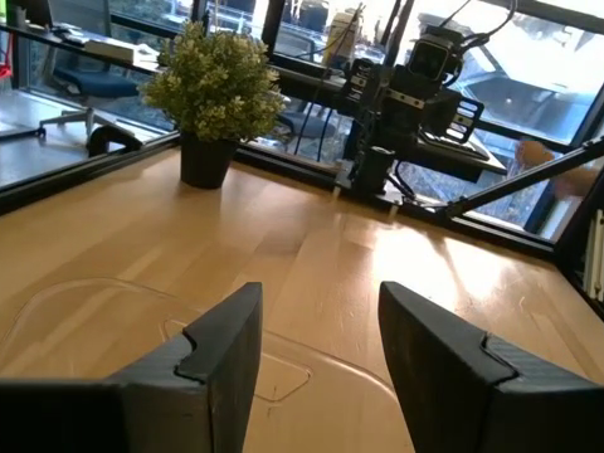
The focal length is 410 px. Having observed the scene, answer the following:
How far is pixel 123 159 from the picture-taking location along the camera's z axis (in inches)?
23.56

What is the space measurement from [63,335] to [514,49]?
386.6 cm

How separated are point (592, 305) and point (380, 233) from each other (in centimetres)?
32.9

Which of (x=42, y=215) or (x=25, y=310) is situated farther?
(x=42, y=215)

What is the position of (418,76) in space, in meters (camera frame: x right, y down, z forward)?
(0.156, -0.202, 0.552)

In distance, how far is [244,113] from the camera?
0.519m

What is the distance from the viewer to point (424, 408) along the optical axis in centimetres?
8.1

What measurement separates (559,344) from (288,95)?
95.7 cm

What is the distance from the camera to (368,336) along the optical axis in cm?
38.8

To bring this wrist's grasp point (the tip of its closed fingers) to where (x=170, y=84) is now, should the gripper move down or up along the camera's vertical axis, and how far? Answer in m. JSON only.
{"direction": "up", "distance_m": 0.198}

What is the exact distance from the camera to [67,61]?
278.6cm

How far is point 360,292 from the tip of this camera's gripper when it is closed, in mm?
358

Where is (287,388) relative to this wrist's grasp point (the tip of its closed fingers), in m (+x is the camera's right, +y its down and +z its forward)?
(-0.017, 0.100, 0.192)

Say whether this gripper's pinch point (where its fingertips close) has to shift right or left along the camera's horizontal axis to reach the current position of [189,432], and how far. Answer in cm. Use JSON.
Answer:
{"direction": "left", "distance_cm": 1.9}

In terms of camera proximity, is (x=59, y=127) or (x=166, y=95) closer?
(x=166, y=95)

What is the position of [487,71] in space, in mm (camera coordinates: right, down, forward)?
(1522, -1278, 3394)

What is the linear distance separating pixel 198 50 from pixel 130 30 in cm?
358.6

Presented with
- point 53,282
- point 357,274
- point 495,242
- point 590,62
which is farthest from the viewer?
point 590,62

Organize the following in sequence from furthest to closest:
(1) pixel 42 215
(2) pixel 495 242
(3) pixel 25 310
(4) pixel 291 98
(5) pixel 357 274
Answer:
(4) pixel 291 98 > (2) pixel 495 242 > (5) pixel 357 274 > (1) pixel 42 215 > (3) pixel 25 310

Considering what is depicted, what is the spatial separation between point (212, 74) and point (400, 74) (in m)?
0.252

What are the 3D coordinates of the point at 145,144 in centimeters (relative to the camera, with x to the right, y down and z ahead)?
(-25.6, -13.5, 65.6)

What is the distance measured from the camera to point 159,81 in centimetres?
51.7

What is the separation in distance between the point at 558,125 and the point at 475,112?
3.550 meters

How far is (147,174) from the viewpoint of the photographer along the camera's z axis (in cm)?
59.5

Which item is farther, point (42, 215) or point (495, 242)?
point (495, 242)

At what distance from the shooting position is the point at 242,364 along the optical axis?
76 millimetres

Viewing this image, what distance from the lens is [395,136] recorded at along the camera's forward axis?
0.707 m
